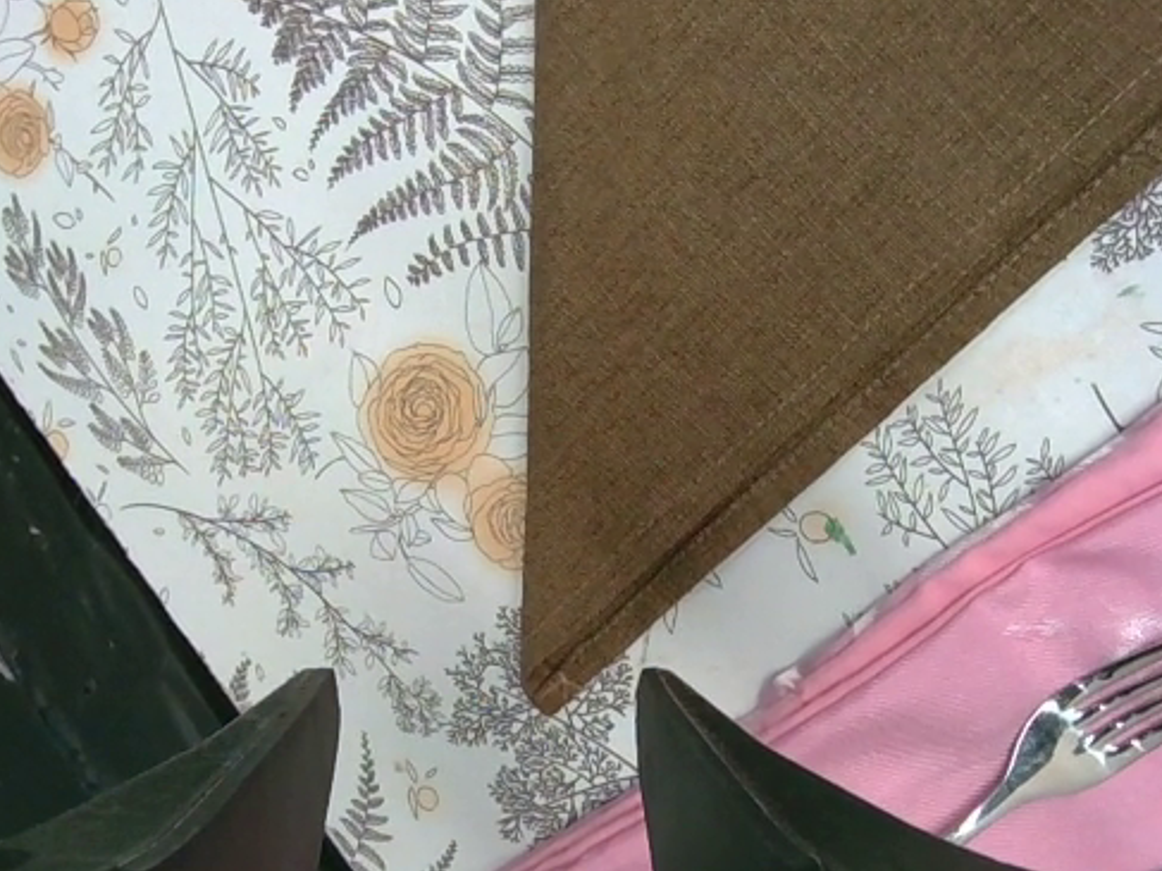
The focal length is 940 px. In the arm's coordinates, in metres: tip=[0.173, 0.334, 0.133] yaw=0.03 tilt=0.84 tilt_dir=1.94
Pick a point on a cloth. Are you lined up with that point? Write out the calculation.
Cloth: pixel (795, 189)
Going straight down, the gripper lands at: (633, 605)
Gap right in the picture ≈ 0.039 m
Gap up in the picture ≈ 0.106 m
Picture right, in the arm's axes = (cos(yaw), sin(yaw)) = (cos(0.03), sin(0.03)) = (1.000, 0.030)
Picture up, in the arm's axes = (-sin(yaw), cos(yaw)) = (-0.030, 1.000)
Move = gap right × picture right + gap up × picture up = 0.039 × (1.000, 0.030) + 0.106 × (-0.030, 1.000) = (0.036, 0.107) m
Target = tip + move = (0.173, 0.334) + (0.036, 0.107) = (0.209, 0.441) m
Length of the move = √(0.036² + 0.107²) = 0.113 m
Lined up (within 0.02 m)? 0.113 ≥ 0.02, so no
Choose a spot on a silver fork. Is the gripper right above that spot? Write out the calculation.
Silver fork: pixel (1125, 709)
Going straight down, the gripper lands at: (633, 605)
Gap right in the picture ≈ 0.117 m
Gap up in the picture ≈ -0.019 m
Picture right, in the arm's axes = (cos(yaw), sin(yaw)) = (cos(0.03), sin(0.03)) = (1.000, 0.030)
Picture up, in the arm's axes = (-sin(yaw), cos(yaw)) = (-0.030, 1.000)
Move = gap right × picture right + gap up × picture up = 0.117 × (1.000, 0.030) + (-0.019) × (-0.030, 1.000) = (0.118, -0.015) m
Target = tip + move = (0.173, 0.334) + (0.118, -0.015) = (0.291, 0.319) m
Length of the move = √(0.118² + (-0.015)²) = 0.119 m
Lined up (within 0.02 m)? 0.119 ≥ 0.02, so no
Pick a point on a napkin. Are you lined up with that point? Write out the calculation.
Napkin: pixel (1129, 554)
Going straight down, the gripper lands at: (633, 605)
Gap right in the picture ≈ 0.115 m
Gap up in the picture ≈ 0.019 m
Picture right, in the arm's axes = (cos(yaw), sin(yaw)) = (cos(0.03), sin(0.03)) = (1.000, 0.030)
Picture up, in the arm's axes = (-sin(yaw), cos(yaw)) = (-0.030, 1.000)
Move = gap right × picture right + gap up × picture up = 0.115 × (1.000, 0.030) + 0.019 × (-0.030, 1.000) = (0.114, 0.022) m
Target = tip + move = (0.173, 0.334) + (0.114, 0.022) = (0.287, 0.356) m
Length of the move = √(0.114² + 0.022²) = 0.116 m
Lined up (within 0.02 m)? 0.116 ≥ 0.02, so no
